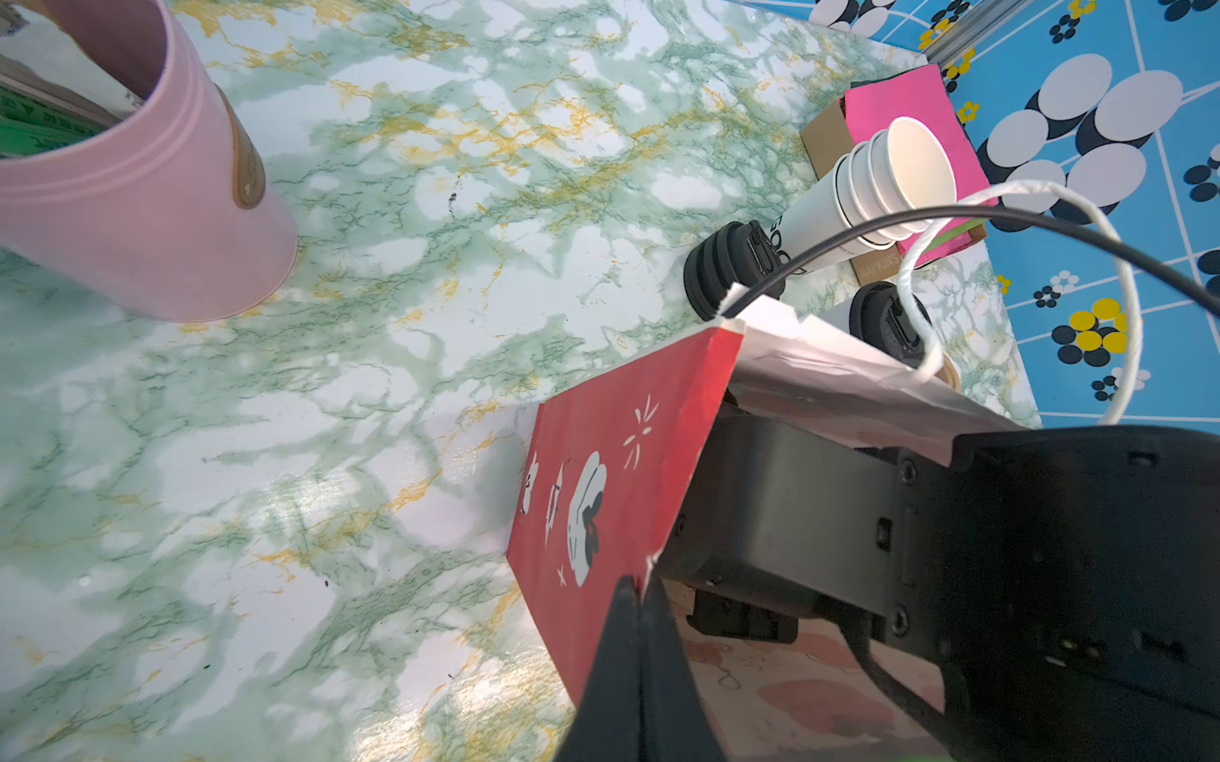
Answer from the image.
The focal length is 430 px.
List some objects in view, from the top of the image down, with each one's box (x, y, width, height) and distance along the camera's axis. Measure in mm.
- pink box: [843, 64, 148, 202], 558 mm
- white paper cup: [868, 117, 88, 94], 341 mm
- white paper cup: [835, 145, 62, 101], 366 mm
- white paper cup: [771, 155, 118, 114], 397 mm
- black plastic lid: [849, 281, 79, 86], 347 mm

